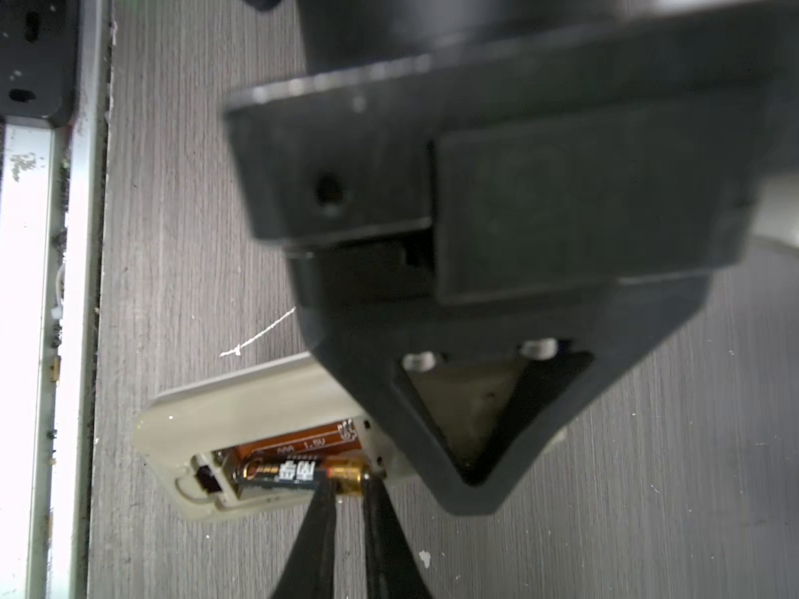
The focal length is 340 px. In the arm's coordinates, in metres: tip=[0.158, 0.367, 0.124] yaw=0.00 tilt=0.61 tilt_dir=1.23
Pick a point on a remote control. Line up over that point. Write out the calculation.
Remote control: pixel (247, 410)
Spot straight below the gripper: (305, 410)
Gap right in the image: about -0.028 m
Gap up in the image: about 0.022 m
Image right, in the arm's axes = (cos(yaw), sin(yaw)) = (cos(0.00), sin(0.00)) = (1.000, 0.000)
Image up, in the arm's axes = (-sin(yaw), cos(yaw)) = (0.000, 1.000)
Move = gap right * image right + gap up * image up = -0.028 * (1.000, 0.000) + 0.022 * (0.000, 1.000) = (-0.028, 0.022) m
Goal = tip + move = (0.158, 0.367) + (-0.028, 0.022) = (0.130, 0.389) m
Length of the move = sqrt((-0.028)^2 + 0.022^2) = 0.036 m
Lined up before moving (within 0.02 m)? 0.036 >= 0.02, so no
